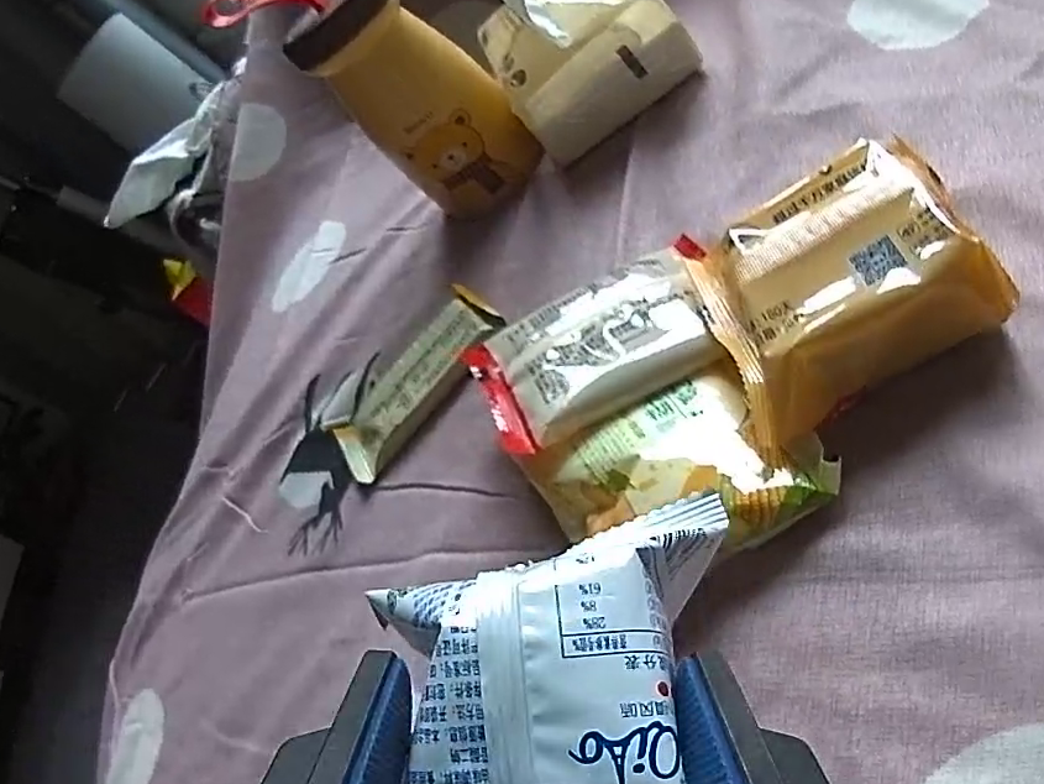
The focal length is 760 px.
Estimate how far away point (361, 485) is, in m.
0.33
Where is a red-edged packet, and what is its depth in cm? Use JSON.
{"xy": [630, 334], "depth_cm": 24.0}
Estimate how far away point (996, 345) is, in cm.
18.0
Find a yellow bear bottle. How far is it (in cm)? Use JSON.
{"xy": [418, 93], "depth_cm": 32.9}
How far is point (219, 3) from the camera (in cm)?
29.7
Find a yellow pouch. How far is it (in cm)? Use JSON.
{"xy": [856, 272], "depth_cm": 18.7}
